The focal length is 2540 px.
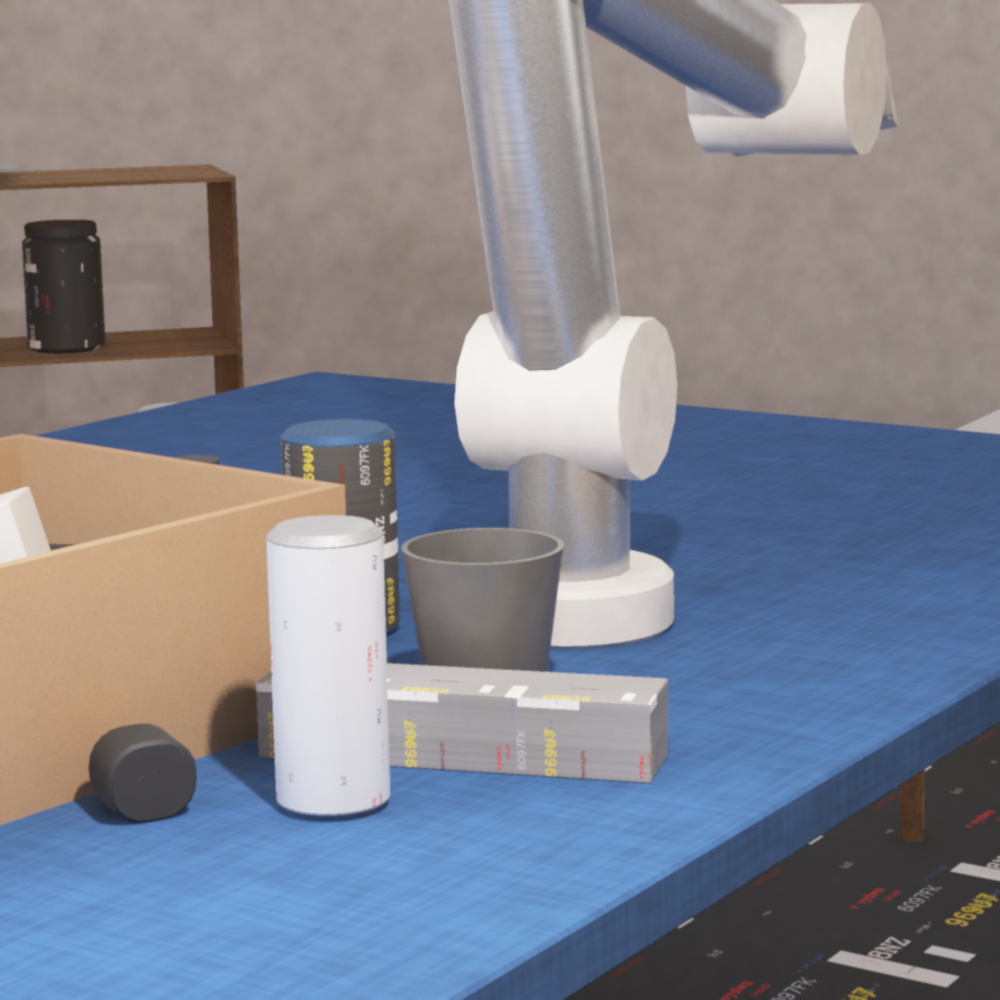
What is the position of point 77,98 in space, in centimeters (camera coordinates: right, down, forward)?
(-69.8, -66.3, 418.8)

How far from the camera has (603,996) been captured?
101.04 inches

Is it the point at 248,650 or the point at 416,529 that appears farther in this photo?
the point at 416,529

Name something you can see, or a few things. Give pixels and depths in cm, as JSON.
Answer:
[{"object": "can", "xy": [329, 666], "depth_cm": 114.6}, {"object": "cup", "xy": [484, 597], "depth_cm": 127.4}]

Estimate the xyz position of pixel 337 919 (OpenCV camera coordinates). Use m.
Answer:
(-0.067, 0.173, 1.045)

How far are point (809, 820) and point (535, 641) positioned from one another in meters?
0.176

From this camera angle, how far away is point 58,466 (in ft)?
4.774

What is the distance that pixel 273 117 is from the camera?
4276 millimetres

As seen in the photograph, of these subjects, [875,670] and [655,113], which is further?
[655,113]

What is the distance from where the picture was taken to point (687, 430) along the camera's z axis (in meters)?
2.119

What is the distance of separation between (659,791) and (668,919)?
0.359 ft

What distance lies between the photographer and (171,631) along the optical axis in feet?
4.060

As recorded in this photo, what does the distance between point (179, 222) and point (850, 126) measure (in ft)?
9.327

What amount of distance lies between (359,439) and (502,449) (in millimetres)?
83

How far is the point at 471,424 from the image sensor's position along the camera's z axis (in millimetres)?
1455

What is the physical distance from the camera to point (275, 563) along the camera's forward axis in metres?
1.148

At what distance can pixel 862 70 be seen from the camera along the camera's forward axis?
1.554 m

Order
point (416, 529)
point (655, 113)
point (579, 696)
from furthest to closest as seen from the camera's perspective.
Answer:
point (655, 113), point (416, 529), point (579, 696)
